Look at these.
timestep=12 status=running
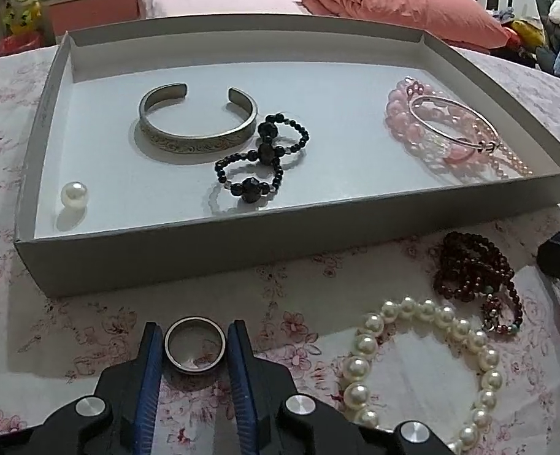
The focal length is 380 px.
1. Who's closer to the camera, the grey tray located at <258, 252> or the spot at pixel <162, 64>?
grey tray located at <258, 252>
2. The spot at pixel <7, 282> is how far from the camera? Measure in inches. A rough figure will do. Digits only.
5
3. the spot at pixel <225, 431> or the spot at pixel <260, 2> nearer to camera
spot at pixel <225, 431>
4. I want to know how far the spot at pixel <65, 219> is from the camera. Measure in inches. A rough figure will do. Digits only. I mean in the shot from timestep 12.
6
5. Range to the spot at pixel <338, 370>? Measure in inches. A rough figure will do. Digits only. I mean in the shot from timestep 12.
5
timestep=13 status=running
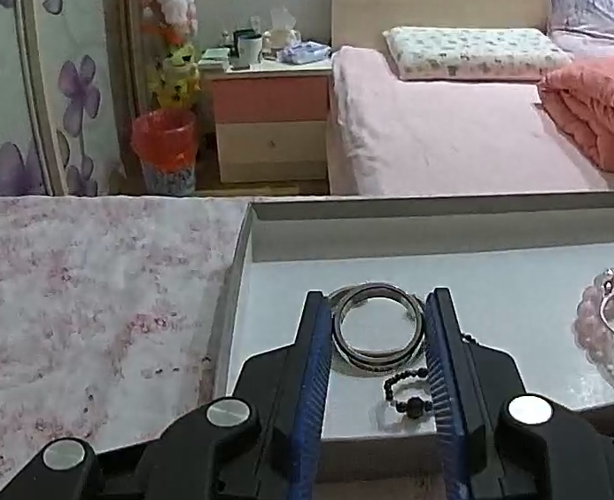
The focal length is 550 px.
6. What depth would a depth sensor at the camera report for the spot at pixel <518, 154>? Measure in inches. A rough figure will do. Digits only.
50
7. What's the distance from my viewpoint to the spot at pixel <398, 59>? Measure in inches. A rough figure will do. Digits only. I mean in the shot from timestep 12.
13
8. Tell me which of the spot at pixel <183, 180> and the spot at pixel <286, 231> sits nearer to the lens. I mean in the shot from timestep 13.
spot at pixel <286, 231>
